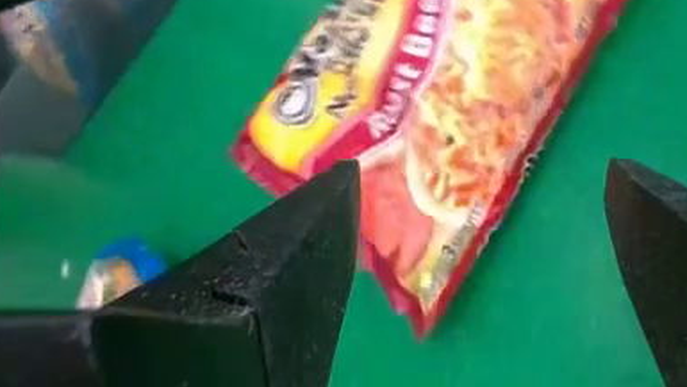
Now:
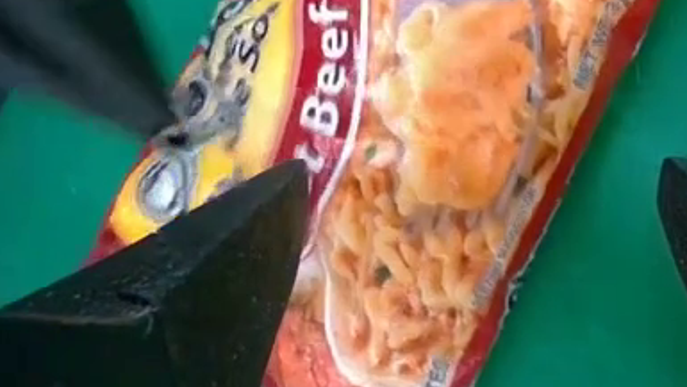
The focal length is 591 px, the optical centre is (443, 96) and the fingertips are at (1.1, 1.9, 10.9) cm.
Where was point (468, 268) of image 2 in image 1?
[502, 141]
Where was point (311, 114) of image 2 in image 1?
[413, 45]
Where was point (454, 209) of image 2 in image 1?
[496, 104]
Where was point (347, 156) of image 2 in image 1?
[433, 70]
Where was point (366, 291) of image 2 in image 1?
[438, 151]
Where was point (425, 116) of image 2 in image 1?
[484, 48]
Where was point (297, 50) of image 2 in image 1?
[404, 8]
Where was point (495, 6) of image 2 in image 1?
out of view
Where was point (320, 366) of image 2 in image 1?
[400, 203]
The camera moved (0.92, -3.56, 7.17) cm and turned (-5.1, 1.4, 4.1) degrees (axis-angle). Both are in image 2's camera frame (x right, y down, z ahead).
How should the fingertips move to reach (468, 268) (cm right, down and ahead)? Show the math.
Same point in image 1: (502, 141)
Lens distortion: small
Corrected for the turn = (502, 141) rotated by (5.1, -1.4, -4.1) degrees = (488, 85)
Parallax in y = 85 - 268 = -183 px
Pixels from centre = 85 - 96 = -11 px
Depth = (focal length * move down - pixels from centre * move ahead) / parallax = (591 * (-3.56) - (-11) * 7.17) / (-183) = (-2103.96 - (-78.87)) / (-183) = -2025.09 / (-183) = 11.1 cm
Right of the camera = (x - centre x) * depth / focal length = (468 - 443) * 11.1 / 591 = 0.5 cm
Down from the camera = (y - centre y) * depth / focal length = (268 - 96) * 11.1 / 591 = 3.2 cm
From the fingertips = (right, down, depth) - fingertips = (0.5, 3.2, 11.1) - (1.1, 1.9, 10.9) = (-0.6, 1.3, 0.2) cm
Between the fingers? maybe
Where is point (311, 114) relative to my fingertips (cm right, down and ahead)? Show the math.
Same point in image 1: (413, 45)
Lens distortion: small
Corrected for the turn = (413, 45) rotated by (5.1, -1.4, -4.1) degrees = (393, -6)
Parallax in y = -6 - 114 = -120 px
Pixels from centre = -6 - 96 = -102 px
Depth = (focal length * move down - pixels from centre * move ahead) / parallax = (591 * (-3.56) - (-102) * 7.17) / (-120) = (-2103.96 - (-731.34)) / (-120) = -1372.62 / (-120) = 11.4 cm
Right of the camera = (x - centre x) * depth / focal length = (311 - 443) * 11.4 / 591 = -2.5 cm
Down from the camera = (y - centre y) * depth / focal length = (114 - 96) * 11.4 / 591 = 0.3 cm
From the fingertips = (right, down, depth) - fingertips = (-2.5, 0.3, 11.4) - (1.1, 1.9, 10.9) = (-3.6, -1.6, 0.5) cm
Between the fingers? maybe
